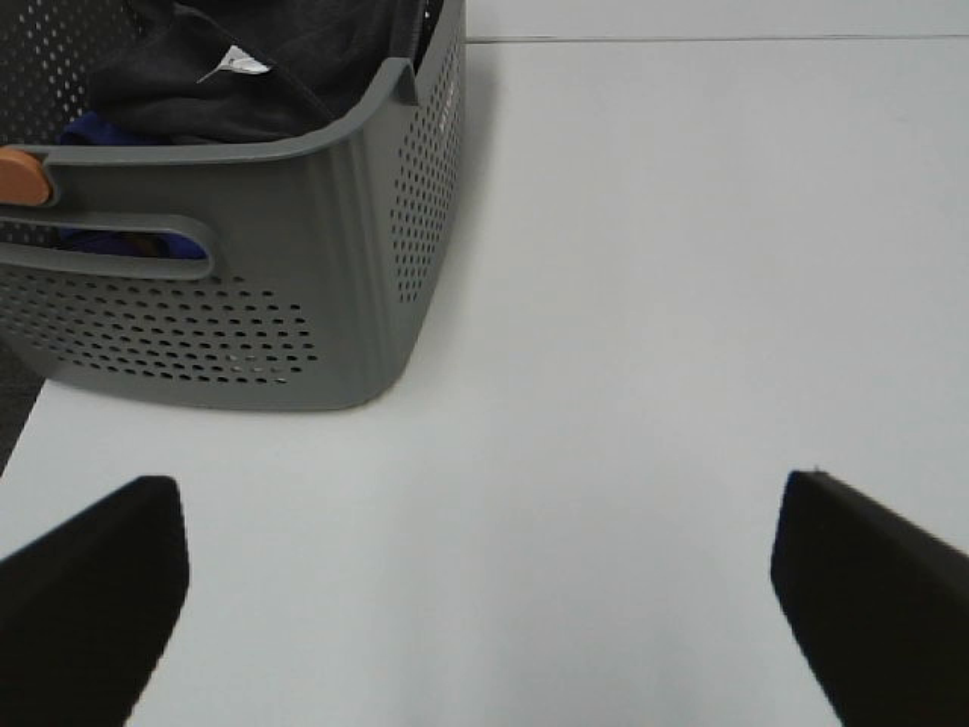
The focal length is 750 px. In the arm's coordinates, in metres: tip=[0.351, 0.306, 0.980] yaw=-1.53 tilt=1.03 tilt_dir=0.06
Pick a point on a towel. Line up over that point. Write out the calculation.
Towel: pixel (227, 76)
Going straight down, the gripper lands: below the picture
Offset right in the picture ≈ -0.144 m
Offset up in the picture ≈ 0.323 m
Picture right, in the arm's axes = (cos(yaw), sin(yaw)) = (cos(-1.53), sin(-1.53)) = (0.041, -0.999)
Picture up, in the arm's axes = (-sin(yaw), cos(yaw)) = (0.999, 0.041)
Move = offset right × picture right + offset up × picture up = -0.144 × (0.041, -0.999) + 0.323 × (0.999, 0.041) = (0.317, 0.157) m
Target = tip + move = (0.351, 0.306) + (0.317, 0.157) = (0.668, 0.463) m
Length of the move = √(0.317² + 0.157²) = 0.354 m
Lined up before the move (within 0.02 m)? 0.354 ≥ 0.02, so no
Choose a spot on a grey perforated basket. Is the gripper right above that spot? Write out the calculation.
Grey perforated basket: pixel (303, 259)
Going straight down, the gripper lands: below the picture
Offset right in the picture ≈ -0.078 m
Offset up in the picture ≈ 0.173 m
Picture right, in the arm's axes = (cos(yaw), sin(yaw)) = (cos(-1.53), sin(-1.53)) = (0.041, -0.999)
Picture up, in the arm's axes = (-sin(yaw), cos(yaw)) = (0.999, 0.041)
Move = offset right × picture right + offset up × picture up = -0.078 × (0.041, -0.999) + 0.173 × (0.999, 0.041) = (0.170, 0.085) m
Target = tip + move = (0.351, 0.306) + (0.170, 0.085) = (0.521, 0.391) m
Length of the move = √(0.170² + 0.085²) = 0.190 m
Lined up (within 0.02 m)? 0.190 ≥ 0.02, so no
